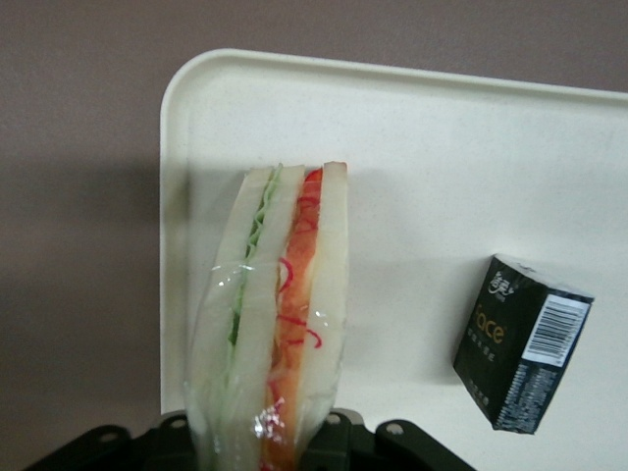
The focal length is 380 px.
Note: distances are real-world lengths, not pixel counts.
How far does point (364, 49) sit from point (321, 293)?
0.14 m

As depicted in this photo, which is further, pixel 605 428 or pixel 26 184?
pixel 605 428

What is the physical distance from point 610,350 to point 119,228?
0.989 ft

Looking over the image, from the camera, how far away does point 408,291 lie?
8.60 inches

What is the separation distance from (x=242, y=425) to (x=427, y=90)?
0.18 metres

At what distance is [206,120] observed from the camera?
0.637ft

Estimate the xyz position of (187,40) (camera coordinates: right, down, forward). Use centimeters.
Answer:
(-6.4, -9.9, 18.7)

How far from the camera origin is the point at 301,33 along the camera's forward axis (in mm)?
188

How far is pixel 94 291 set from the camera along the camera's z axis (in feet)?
0.70

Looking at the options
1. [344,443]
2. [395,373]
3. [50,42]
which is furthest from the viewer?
[395,373]

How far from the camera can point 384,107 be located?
7.75 inches

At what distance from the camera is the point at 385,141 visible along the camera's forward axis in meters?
0.20

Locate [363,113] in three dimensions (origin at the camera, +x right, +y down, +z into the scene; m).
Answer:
(0.024, -0.066, 0.197)

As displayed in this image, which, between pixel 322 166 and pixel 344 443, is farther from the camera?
pixel 322 166

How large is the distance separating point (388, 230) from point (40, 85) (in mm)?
192

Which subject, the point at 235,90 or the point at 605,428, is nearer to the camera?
the point at 235,90

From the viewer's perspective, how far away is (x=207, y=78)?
0.19 metres

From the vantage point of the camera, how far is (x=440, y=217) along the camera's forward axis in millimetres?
211

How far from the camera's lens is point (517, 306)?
18.7 centimetres

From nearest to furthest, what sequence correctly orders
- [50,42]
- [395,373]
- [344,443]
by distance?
[344,443]
[50,42]
[395,373]

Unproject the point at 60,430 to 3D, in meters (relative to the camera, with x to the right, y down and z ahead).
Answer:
(-0.155, 0.115, 0.230)

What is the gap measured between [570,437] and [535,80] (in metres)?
0.22

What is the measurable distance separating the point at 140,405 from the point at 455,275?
203 mm
